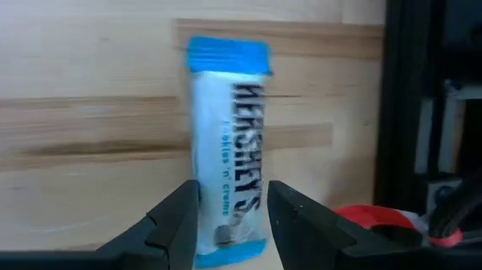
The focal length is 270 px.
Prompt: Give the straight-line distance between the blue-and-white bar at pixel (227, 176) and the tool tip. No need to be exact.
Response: 0.01 m

